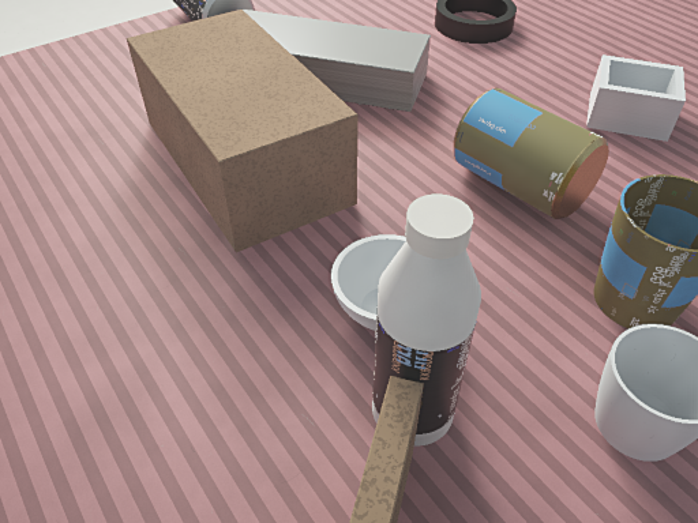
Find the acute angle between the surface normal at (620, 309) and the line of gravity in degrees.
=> roughly 84 degrees
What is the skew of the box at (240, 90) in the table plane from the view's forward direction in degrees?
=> roughly 31 degrees
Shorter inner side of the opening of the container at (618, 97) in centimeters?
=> roughly 5 cm
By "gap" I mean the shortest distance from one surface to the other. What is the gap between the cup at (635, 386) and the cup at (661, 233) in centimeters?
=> roughly 4 cm
